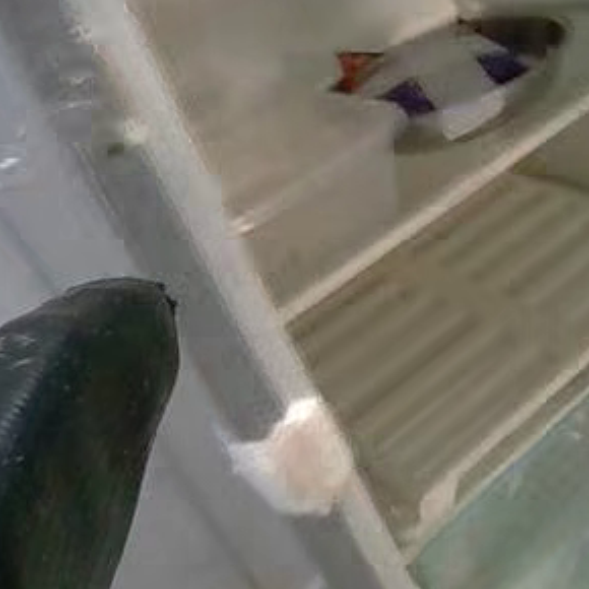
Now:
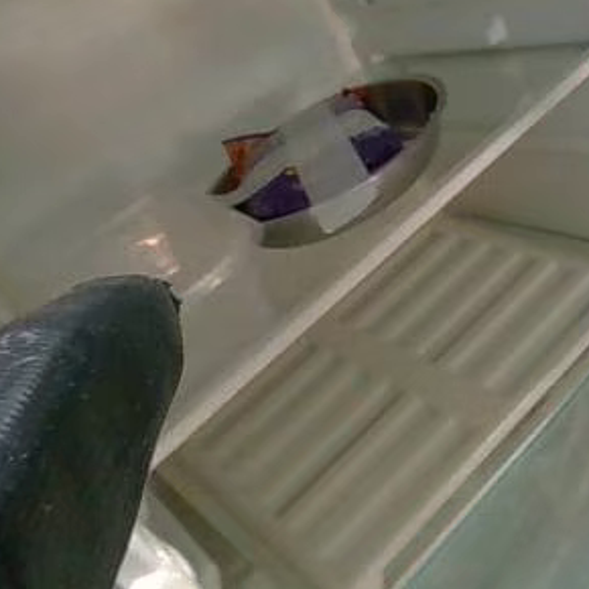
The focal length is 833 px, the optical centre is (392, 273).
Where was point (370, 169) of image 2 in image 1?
[499, 83]
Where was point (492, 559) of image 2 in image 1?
[550, 491]
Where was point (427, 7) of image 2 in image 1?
out of view
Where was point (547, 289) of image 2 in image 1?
out of view
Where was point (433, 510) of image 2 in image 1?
[507, 431]
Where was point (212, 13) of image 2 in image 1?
out of view
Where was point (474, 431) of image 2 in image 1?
[550, 363]
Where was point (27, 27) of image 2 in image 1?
out of view
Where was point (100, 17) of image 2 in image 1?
out of view
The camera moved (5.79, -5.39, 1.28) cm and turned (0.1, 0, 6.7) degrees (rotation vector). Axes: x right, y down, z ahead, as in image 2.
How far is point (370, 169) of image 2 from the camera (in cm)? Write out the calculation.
Same point in image 1: (499, 83)
Lens distortion: small
Corrected for the turn = (499, 83) rotated by (-0.1, 0, -6.7) degrees = (476, 73)
Parallax in x = 476 − 370 = 106 px
Pixels from centre = 476 − 392 = 84 px
Depth = (focal length × move right − pixels from centre × move ahead) ÷ parallax = (833 × 5.79 − 84 × 1.28) ÷ 106 = (4823.07 − 107.52) ÷ 106 = 4715.55 ÷ 106 = 44.5 cm
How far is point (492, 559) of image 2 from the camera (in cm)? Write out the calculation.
Same point in image 1: (550, 491)
Lens distortion: small
Corrected for the turn = (550, 491) rotated by (-0.1, 0, -6.7) degrees = (575, 473)
Parallax in y = 473 − 559 = -86 px
Pixels from centre = 473 − 273 = 200 px
Depth = (focal length × move down − pixels from centre × move ahead) ÷ parallax = (833 × (-5.39) − 200 × 1.28) ÷ (-86) = (-4489.87 − 256) ÷ (-86) = -4745.87 ÷ (-86) = 55.2 cm
